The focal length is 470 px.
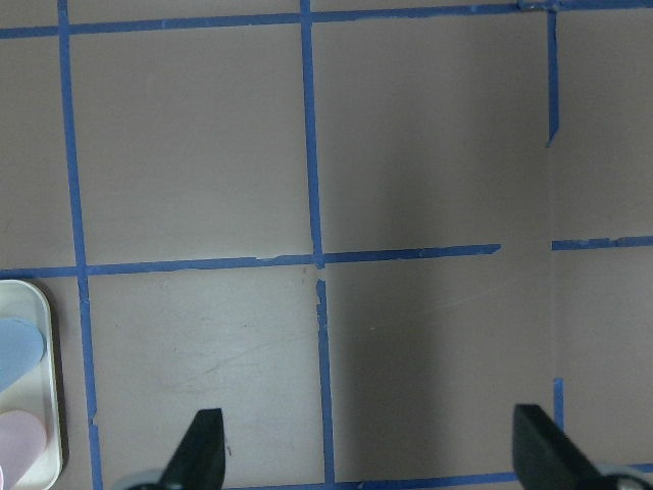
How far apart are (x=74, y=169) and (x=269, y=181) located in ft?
0.640

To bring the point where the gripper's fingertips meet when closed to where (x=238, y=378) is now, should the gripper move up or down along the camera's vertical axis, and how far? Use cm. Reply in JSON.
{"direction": "down", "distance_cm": 7.8}

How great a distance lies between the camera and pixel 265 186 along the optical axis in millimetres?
477

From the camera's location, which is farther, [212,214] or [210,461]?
[212,214]

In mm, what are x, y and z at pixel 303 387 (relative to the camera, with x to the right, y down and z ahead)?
(-27, 145, 489)

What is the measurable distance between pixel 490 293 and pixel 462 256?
48 mm

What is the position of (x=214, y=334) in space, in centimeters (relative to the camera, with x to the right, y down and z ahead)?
(-11.7, 8.9, 48.4)

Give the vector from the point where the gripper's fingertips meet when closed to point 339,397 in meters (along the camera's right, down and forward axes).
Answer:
(-0.002, 0.098, 0.329)

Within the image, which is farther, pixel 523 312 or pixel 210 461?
pixel 523 312

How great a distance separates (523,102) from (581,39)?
8.5cm

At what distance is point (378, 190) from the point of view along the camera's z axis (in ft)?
1.571

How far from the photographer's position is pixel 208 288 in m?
0.482

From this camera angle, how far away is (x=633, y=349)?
49.1 cm

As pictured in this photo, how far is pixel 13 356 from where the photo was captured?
42.5 centimetres

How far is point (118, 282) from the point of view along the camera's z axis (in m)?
0.480

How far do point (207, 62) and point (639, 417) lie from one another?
57.5 centimetres

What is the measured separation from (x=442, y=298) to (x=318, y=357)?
0.461 ft

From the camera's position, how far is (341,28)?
469mm

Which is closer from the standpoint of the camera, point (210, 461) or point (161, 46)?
point (210, 461)

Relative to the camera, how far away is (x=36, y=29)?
0.465m

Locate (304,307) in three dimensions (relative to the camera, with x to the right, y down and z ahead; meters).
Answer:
(-0.025, 0.062, 0.484)

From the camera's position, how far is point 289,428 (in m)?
0.491

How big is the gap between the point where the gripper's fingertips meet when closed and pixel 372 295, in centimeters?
32.6

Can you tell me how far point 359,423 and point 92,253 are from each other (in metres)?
0.324

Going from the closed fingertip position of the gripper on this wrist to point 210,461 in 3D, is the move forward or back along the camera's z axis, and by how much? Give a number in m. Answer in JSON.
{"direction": "back", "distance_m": 0.030}
